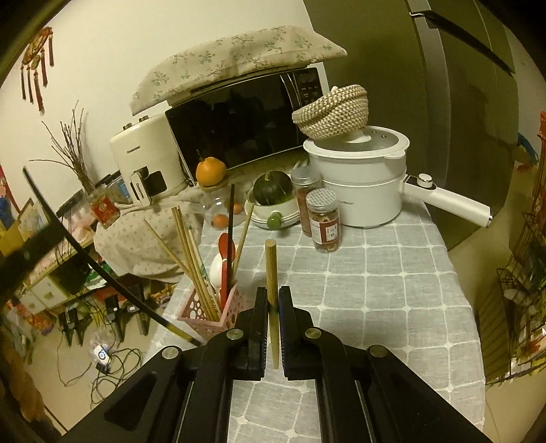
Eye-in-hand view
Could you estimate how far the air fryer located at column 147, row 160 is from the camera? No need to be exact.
0.54 m

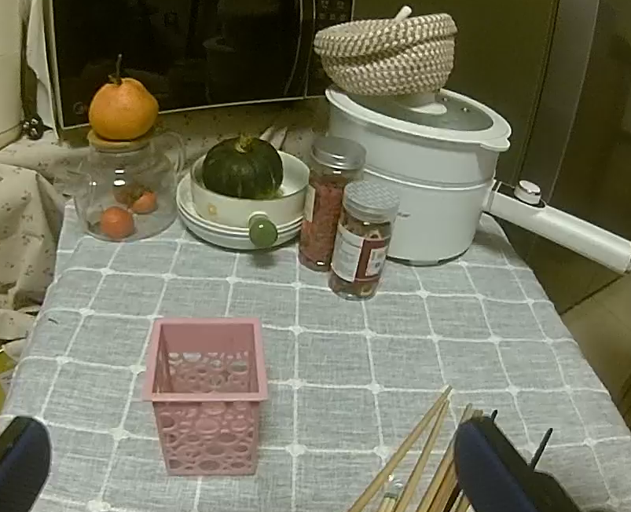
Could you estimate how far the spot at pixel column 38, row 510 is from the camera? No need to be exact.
0.27 m

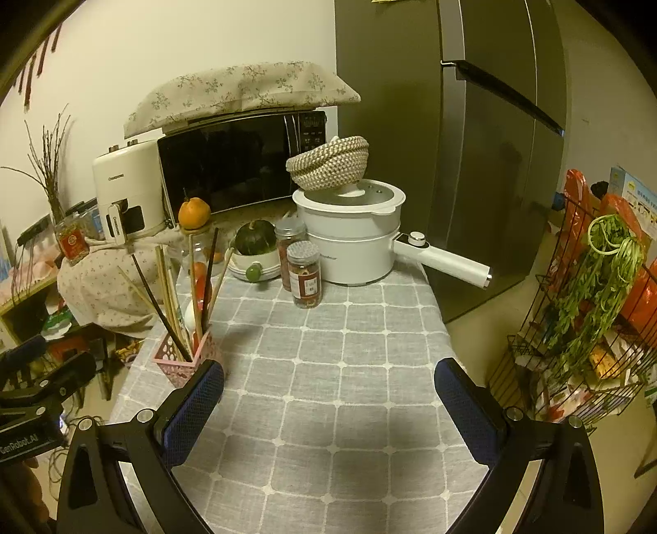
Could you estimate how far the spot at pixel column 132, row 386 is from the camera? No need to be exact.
0.32 m

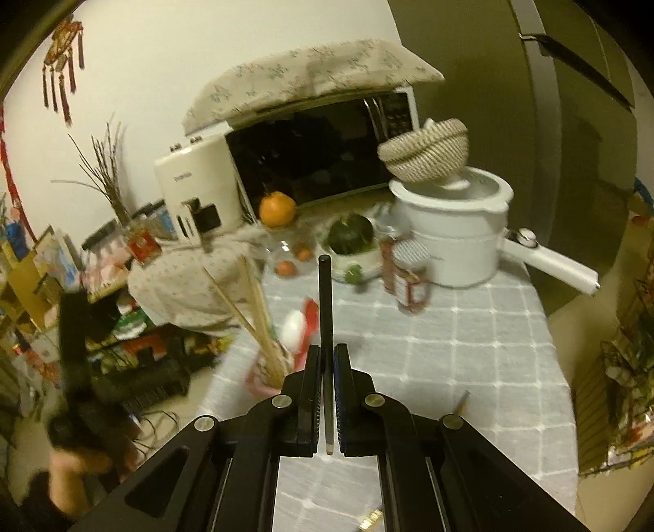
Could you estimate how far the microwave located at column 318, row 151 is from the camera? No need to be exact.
0.52 m

